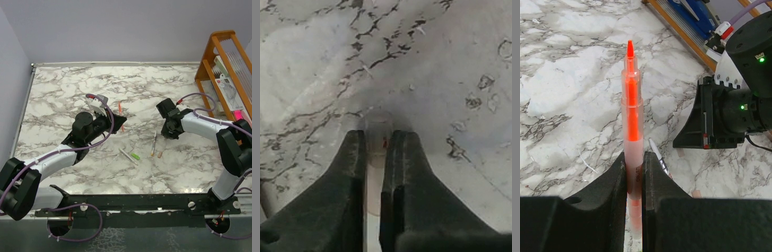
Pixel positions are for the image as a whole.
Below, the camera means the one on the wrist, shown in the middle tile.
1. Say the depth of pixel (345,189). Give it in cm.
The camera is 9.9cm from pixel (345,189).
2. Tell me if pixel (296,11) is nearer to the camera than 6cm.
No
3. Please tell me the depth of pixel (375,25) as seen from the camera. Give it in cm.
Pixel (375,25) sits about 13.4cm away.
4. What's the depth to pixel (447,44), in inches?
Roughly 5.3in.
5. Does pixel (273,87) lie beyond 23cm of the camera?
No
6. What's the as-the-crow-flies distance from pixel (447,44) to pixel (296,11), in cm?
roughly 4.3cm
